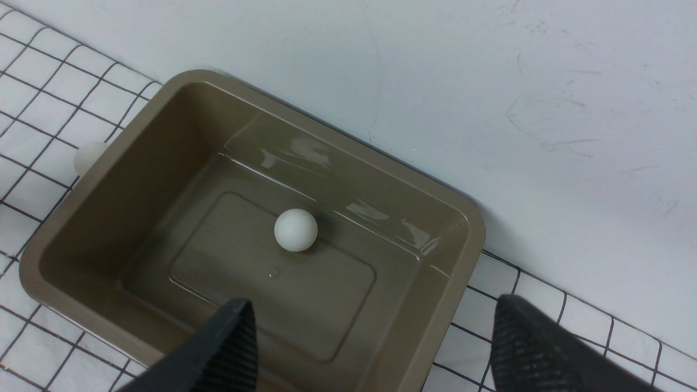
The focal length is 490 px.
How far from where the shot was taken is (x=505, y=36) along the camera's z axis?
0.27 meters

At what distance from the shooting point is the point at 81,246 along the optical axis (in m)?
0.40

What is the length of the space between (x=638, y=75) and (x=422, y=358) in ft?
0.76

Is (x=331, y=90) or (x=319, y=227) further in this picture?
(x=319, y=227)

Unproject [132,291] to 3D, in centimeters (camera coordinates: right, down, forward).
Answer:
(-20.6, 7.9, 45.2)

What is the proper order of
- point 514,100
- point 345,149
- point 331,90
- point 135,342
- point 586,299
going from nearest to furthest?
point 514,100
point 135,342
point 331,90
point 345,149
point 586,299

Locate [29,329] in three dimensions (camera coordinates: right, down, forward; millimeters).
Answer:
(-291, 110, 437)

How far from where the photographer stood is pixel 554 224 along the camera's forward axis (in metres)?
0.40

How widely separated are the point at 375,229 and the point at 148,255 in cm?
21.9

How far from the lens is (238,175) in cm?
51.0

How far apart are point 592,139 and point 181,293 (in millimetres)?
363

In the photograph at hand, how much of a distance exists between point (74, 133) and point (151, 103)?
0.512 ft

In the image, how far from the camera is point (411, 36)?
0.990 feet

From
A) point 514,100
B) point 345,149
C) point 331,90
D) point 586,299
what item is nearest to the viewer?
point 514,100

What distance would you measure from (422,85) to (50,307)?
30.8 centimetres

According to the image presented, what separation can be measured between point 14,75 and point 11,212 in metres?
0.17

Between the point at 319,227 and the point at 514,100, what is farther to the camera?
the point at 319,227

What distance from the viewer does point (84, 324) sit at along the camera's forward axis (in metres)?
0.35

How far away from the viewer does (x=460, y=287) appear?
38.9 centimetres

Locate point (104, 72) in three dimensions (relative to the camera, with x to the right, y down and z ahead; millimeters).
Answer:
(-283, -148, 553)

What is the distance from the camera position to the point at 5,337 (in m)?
0.43

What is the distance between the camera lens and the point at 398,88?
0.35m
